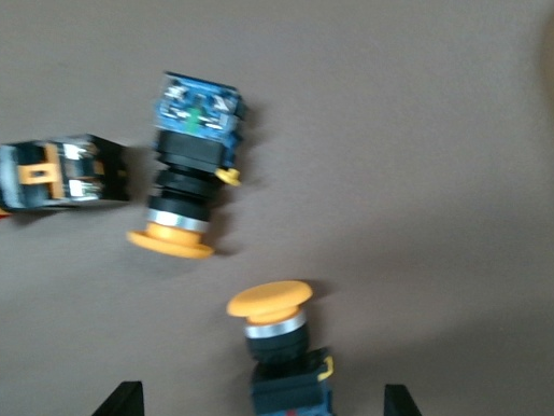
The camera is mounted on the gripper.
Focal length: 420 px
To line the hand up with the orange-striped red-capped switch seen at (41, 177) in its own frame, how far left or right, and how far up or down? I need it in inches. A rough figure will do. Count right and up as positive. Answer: [-4, 3]
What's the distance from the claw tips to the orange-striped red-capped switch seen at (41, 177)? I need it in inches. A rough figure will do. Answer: 5
